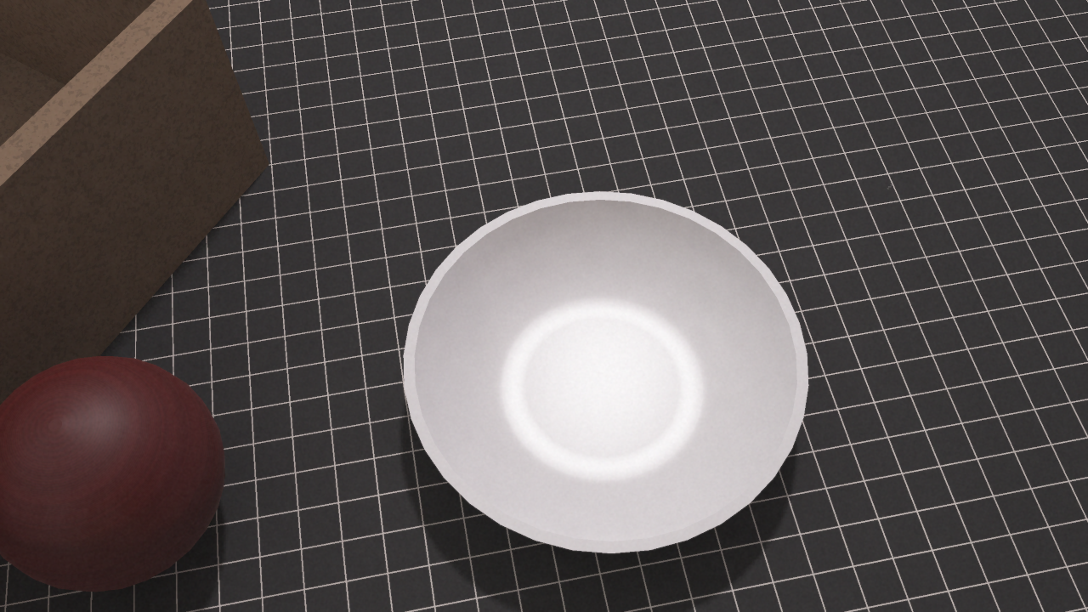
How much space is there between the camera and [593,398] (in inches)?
11.52

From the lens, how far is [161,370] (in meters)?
0.258

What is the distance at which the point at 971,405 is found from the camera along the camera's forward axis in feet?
0.968

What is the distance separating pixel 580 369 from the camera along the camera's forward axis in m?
0.297

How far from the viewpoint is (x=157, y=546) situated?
0.241m

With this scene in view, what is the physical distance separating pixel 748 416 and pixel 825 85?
0.137m

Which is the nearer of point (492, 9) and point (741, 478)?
point (741, 478)

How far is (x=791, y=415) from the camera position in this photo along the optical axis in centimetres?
26.9

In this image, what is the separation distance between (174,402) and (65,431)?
0.083 ft

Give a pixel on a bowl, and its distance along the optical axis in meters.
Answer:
[605, 372], 0.297 meters

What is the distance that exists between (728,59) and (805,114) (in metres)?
0.035

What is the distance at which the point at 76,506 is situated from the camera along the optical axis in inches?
8.99

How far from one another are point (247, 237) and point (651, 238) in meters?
0.128

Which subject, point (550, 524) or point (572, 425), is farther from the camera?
point (572, 425)

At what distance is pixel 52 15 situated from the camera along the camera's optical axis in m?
0.317

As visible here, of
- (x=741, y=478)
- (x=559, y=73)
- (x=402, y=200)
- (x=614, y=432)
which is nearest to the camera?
(x=741, y=478)

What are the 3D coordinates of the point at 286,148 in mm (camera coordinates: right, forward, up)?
(-86, 344, 53)

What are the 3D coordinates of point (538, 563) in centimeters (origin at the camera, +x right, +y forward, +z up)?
(-0.1, 27.3, -6.8)
